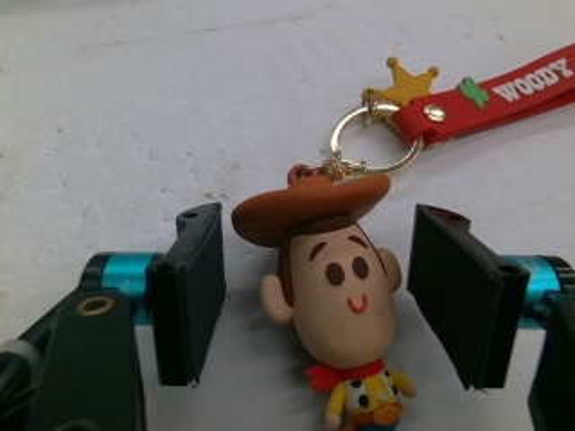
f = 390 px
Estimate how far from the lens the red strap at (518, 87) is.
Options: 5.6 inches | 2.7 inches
5.6 inches
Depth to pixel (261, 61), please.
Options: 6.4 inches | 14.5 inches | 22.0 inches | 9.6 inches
6.4 inches
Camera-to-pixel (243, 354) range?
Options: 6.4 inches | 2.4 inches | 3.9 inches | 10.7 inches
3.9 inches
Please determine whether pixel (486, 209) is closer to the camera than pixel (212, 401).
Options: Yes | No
No
